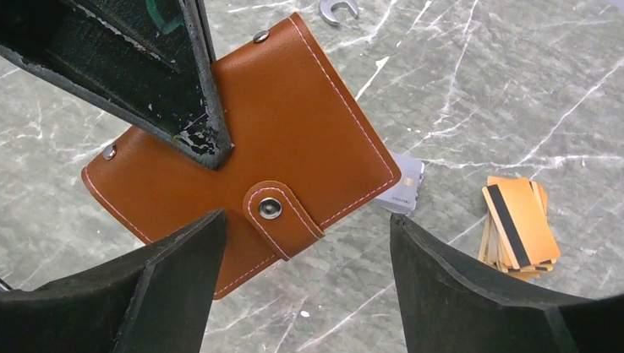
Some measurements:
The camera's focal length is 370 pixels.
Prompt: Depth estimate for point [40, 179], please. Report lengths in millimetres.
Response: Depth: 371 mm.

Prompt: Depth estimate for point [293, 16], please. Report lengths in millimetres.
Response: Depth: 132 mm.

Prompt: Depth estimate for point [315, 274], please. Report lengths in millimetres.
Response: Depth: 358 mm.

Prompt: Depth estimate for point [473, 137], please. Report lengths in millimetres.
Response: Depth: 416 mm.

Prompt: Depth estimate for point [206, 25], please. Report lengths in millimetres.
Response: Depth: 133 mm.

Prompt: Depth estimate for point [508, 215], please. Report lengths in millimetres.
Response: Depth: 368 mm.

